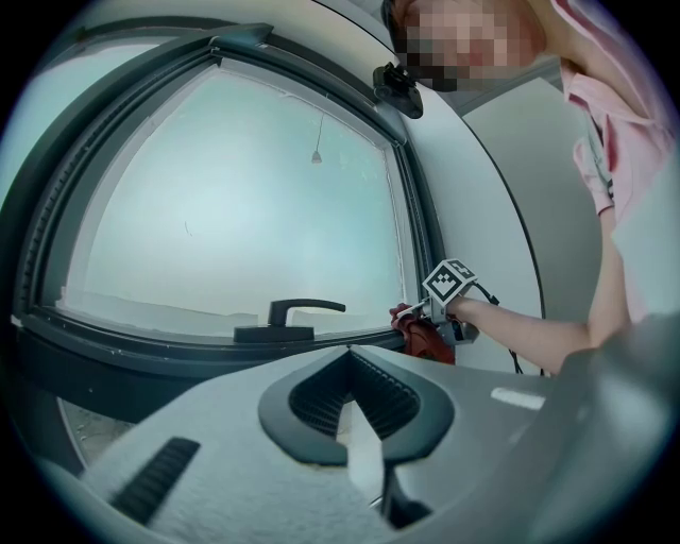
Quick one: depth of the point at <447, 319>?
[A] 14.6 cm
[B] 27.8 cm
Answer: [B] 27.8 cm
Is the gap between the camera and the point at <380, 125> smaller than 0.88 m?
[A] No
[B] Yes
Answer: [B] Yes
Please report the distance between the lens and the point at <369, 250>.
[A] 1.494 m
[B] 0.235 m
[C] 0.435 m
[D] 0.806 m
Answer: [C] 0.435 m
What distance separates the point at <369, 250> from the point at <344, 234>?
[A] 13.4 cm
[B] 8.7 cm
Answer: [B] 8.7 cm
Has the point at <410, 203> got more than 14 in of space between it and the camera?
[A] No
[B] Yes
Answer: [B] Yes
